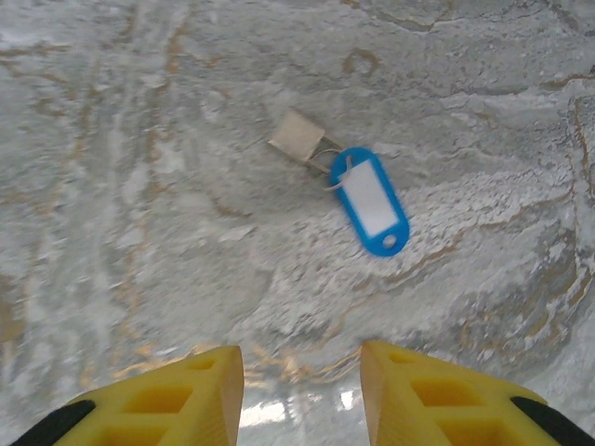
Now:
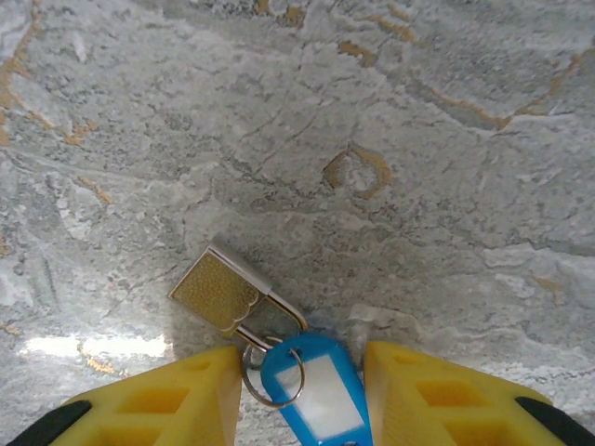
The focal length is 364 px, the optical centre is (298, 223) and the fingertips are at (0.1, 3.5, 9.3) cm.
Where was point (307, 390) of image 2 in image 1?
[357, 189]
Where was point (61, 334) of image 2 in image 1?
[201, 190]
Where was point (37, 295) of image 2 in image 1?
[186, 164]
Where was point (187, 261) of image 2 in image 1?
[274, 128]
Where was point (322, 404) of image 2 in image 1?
[368, 204]
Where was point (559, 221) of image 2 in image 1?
[476, 76]
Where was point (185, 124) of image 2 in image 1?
[268, 49]
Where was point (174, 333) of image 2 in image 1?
[269, 178]
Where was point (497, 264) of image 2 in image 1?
[450, 106]
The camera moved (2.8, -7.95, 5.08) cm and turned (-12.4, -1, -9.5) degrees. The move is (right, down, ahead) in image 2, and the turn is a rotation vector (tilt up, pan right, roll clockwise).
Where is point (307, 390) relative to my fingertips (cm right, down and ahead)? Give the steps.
Match in image 1: (357, 189)
Lens distortion: small
With the camera's turn undone = (357, 189) rotated by (12.4, 1, 9.5) degrees = (378, 118)
Disparity in y = 118 - 390 = -272 px
Pixels from centre = 118 - 223 = -105 px
Depth = (focal length * move down - pixels from centre * move ahead) / disparity = (364 * (-7.95) - (-105) * 5.08) / (-272) = (-2893.8 - (-533.4)) / (-272) = -2360.4 / (-272) = 8.7 cm
Right of the camera = (x - centre x) * depth / focal length = (307 - 298) * 8.7 / 364 = 0.2 cm
Down from the camera = (y - centre y) * depth / focal length = (390 - 223) * 8.7 / 364 = 4.0 cm
Offset = (right, down, depth) - fingertips = (0.2, 4.0, 8.7) - (0.1, 3.5, 9.3) = (0.1, 0.5, -0.6) cm
Between the fingers? yes
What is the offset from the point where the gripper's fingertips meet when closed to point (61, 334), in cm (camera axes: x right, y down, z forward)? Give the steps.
Match in image 1: (201, 190)
Lens distortion: small
With the camera's turn undone = (201, 190) rotated by (12.4, 1, 9.5) degrees = (217, 92)
Disparity in y = 92 - 334 = -242 px
Pixels from centre = 92 - 223 = -131 px
Depth = (focal length * move down - pixels from centre * move ahead) / disparity = (364 * (-7.95) - (-131) * 5.08) / (-242) = (-2893.8 - (-665.48)) / (-242) = -2228.32 / (-242) = 9.2 cm
Right of the camera = (x - centre x) * depth / focal length = (61 - 298) * 9.2 / 364 = -6.0 cm
Down from the camera = (y - centre y) * depth / focal length = (334 - 223) * 9.2 / 364 = 2.8 cm
Offset = (right, down, depth) - fingertips = (-6.0, 2.8, 9.2) - (0.1, 3.5, 9.3) = (-6.1, -0.7, -0.1) cm
Between the fingers? no
